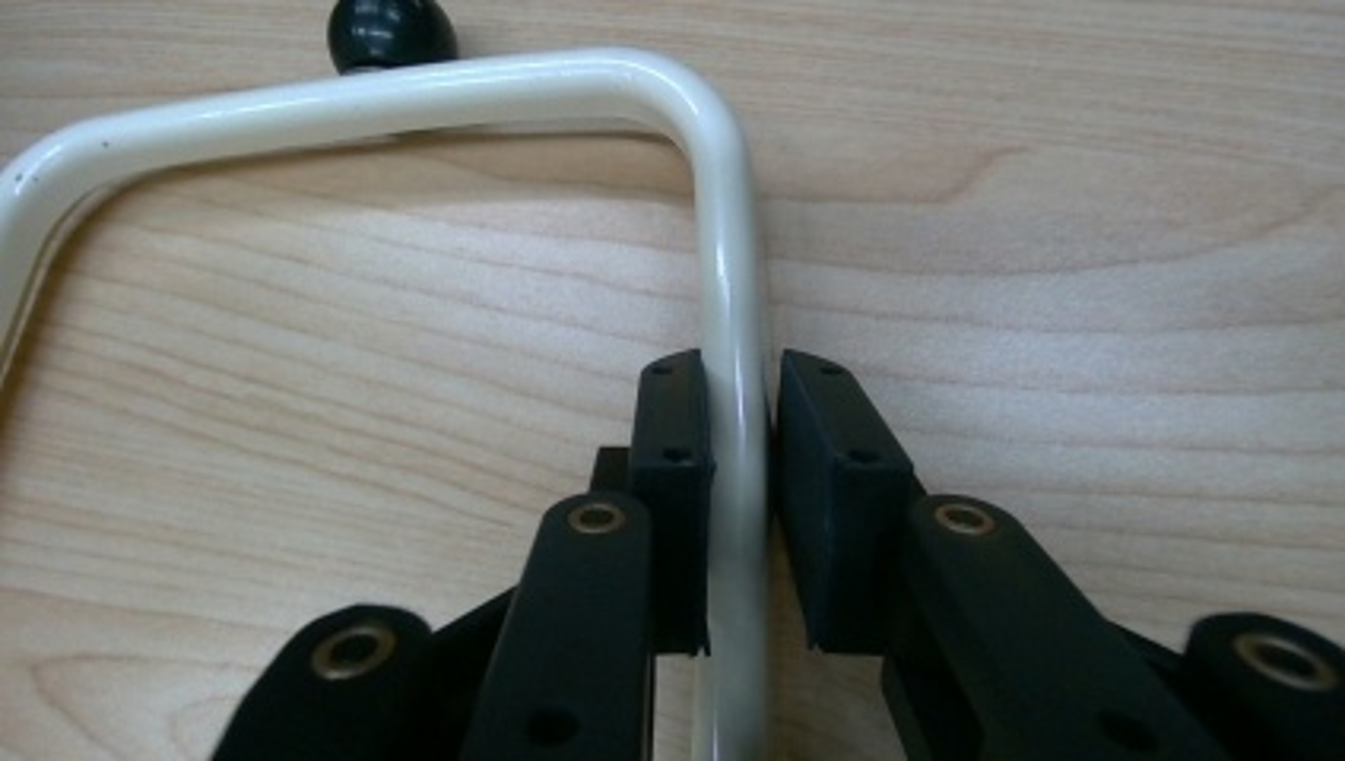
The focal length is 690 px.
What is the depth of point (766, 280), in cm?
12.1
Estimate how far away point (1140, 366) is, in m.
0.110
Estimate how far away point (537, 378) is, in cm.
12.6
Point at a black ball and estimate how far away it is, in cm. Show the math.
Pixel: (385, 33)
Endpoints: (328, 36), (455, 36)
Size in pixels = 455 - 328 = 127 px
Physical size: about 2.2 cm
Depth = focal length * physical size / size in pixels = 690 * 2.2 / 127 = 12.0 cm
